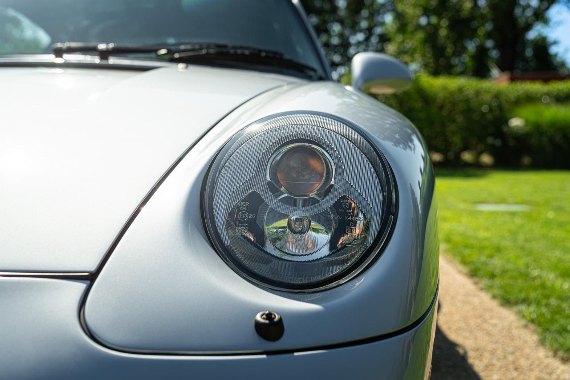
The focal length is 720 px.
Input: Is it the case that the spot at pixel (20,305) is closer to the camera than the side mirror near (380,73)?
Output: Yes.
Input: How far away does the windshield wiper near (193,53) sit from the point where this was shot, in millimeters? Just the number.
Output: 1715
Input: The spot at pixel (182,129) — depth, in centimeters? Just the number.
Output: 129.9
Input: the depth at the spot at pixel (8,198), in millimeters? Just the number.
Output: 1196
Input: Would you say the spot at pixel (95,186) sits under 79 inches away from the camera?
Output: Yes.
